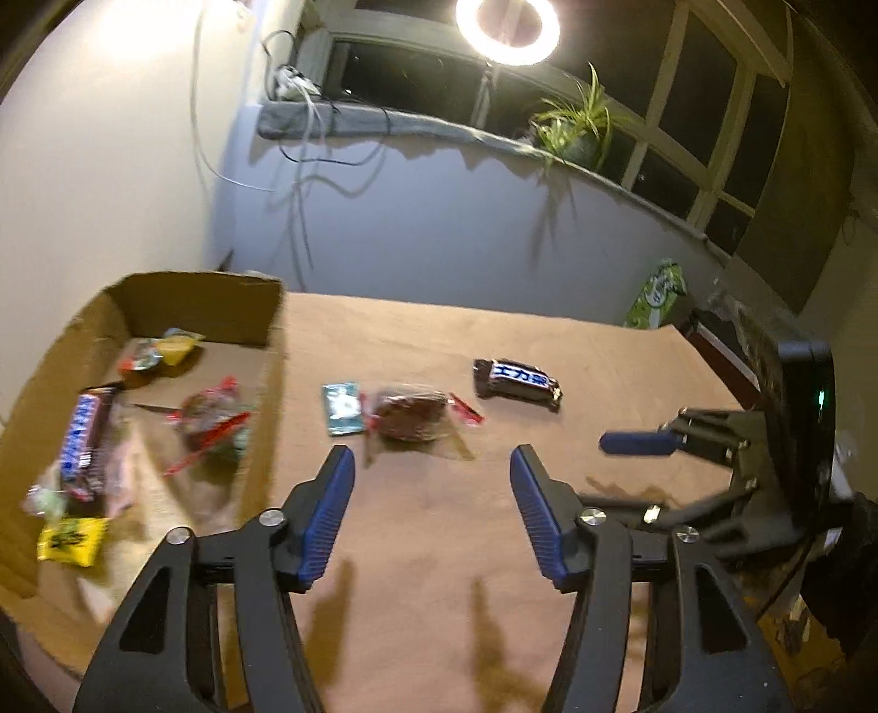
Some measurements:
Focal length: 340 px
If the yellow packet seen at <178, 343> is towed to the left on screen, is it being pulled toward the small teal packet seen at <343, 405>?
No

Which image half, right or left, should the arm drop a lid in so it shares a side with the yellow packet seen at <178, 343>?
Left

